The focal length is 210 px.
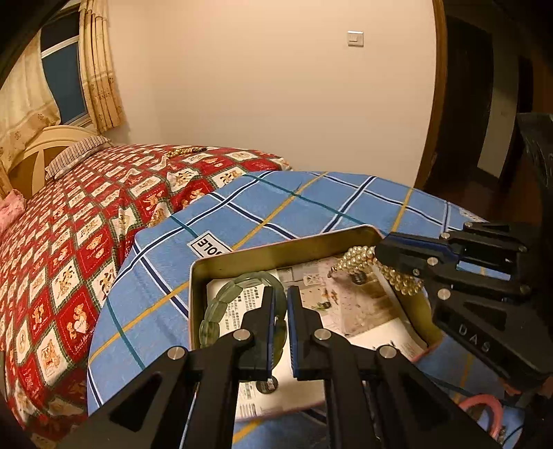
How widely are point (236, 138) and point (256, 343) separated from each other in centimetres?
165.9

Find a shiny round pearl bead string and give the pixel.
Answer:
(373, 262)

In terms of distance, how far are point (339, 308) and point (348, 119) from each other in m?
1.16

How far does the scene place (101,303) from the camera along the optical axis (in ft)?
0.72

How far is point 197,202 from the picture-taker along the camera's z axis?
0.32m

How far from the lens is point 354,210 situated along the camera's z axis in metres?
0.30

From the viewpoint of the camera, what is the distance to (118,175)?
55.9cm

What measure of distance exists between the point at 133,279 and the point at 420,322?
0.32 meters

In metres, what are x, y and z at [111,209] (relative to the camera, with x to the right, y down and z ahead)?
(-0.360, -0.061, 0.351)

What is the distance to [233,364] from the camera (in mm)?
62

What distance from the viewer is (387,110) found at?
2.858ft

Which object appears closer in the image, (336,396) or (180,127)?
(336,396)

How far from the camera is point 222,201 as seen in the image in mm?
326

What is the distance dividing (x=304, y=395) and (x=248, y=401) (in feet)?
0.15

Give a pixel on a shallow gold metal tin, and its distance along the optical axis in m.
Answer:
(276,247), 0.210 m

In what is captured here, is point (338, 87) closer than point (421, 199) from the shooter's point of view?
No

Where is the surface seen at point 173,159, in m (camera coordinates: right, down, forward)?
(-0.313, -0.234, 0.548)

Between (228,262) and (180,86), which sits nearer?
(228,262)

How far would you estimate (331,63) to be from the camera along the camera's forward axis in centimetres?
83.6

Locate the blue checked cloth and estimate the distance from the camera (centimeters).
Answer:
[283,204], 31.6 centimeters
